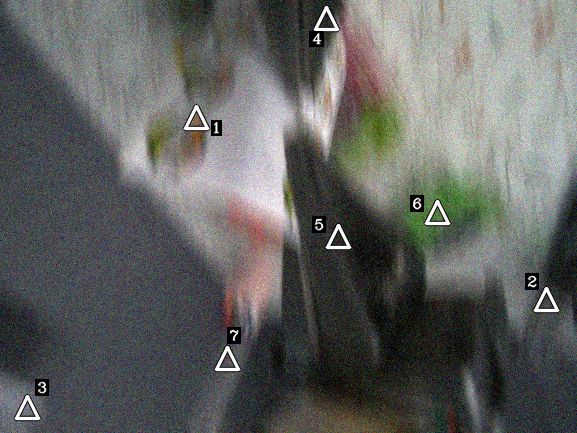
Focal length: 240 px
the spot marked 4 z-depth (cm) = 6.1
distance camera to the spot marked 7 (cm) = 75.3
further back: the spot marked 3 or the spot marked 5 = spot marked 3
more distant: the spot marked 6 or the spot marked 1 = spot marked 6
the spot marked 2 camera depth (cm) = 41.2
